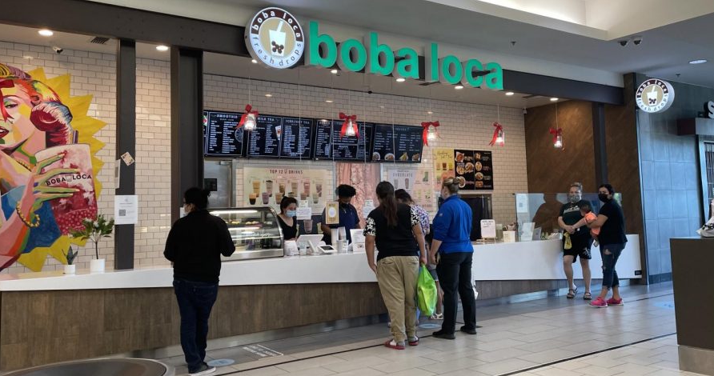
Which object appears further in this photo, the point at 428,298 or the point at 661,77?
the point at 661,77

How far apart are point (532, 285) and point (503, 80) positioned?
3007 millimetres

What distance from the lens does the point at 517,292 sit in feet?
25.7

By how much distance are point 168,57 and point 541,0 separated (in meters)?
4.98

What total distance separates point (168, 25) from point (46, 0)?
1092mm

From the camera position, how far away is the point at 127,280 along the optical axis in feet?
16.4

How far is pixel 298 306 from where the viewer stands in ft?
19.6

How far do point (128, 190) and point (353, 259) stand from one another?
2.47 m

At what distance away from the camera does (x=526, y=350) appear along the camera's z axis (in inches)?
206

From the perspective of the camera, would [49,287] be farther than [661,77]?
No

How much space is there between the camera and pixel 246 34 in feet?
19.9

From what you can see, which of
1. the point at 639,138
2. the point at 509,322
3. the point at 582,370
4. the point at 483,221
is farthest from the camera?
the point at 639,138

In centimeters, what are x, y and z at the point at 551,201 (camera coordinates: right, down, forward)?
(292, 20, 851)

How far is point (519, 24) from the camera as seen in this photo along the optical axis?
7104 millimetres

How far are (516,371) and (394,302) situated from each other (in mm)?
1290

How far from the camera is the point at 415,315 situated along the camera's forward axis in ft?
18.4

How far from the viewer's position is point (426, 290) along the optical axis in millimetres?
5480

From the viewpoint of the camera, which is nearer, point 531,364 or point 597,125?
point 531,364

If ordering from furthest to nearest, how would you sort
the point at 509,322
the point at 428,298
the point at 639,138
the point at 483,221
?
the point at 639,138
the point at 483,221
the point at 509,322
the point at 428,298

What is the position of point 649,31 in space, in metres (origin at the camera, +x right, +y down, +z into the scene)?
(3.88, -2.07, 7.49)

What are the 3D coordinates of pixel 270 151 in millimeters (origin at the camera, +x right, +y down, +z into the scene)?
(-1310, -554, 8601)

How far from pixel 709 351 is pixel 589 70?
6292 millimetres

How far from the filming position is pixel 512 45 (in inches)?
315
